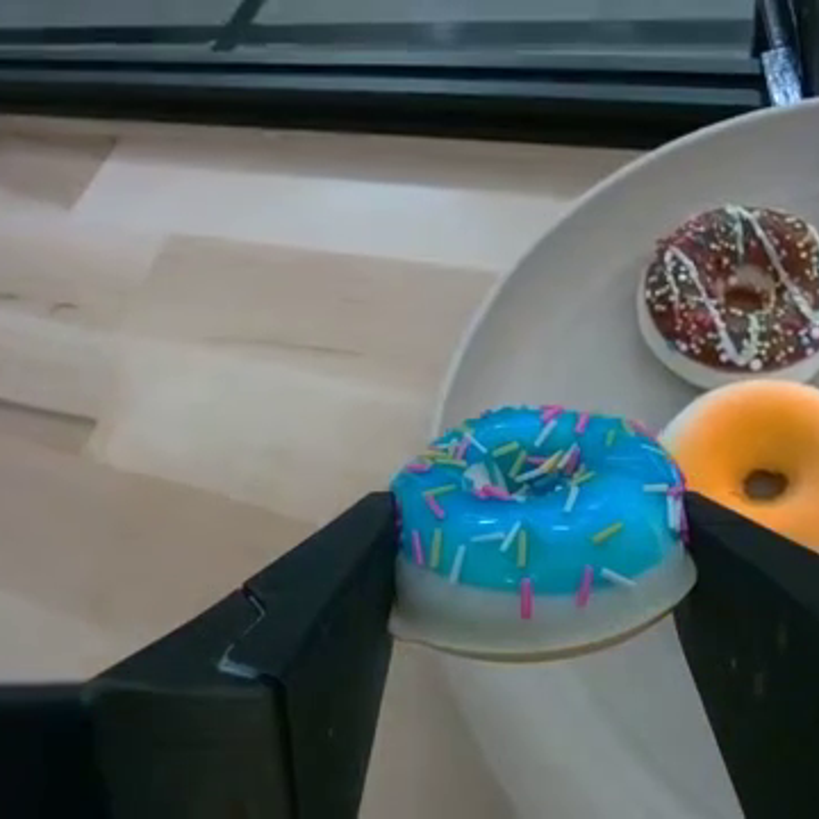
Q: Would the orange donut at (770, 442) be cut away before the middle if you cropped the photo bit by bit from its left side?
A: no
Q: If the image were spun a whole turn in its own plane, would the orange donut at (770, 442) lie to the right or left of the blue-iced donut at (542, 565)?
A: right
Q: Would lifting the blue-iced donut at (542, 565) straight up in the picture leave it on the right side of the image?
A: yes
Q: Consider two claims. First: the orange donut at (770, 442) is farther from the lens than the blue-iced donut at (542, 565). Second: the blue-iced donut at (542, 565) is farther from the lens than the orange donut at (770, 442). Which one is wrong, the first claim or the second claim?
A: the second claim
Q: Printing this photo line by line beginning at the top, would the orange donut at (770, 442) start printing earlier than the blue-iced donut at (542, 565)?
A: yes
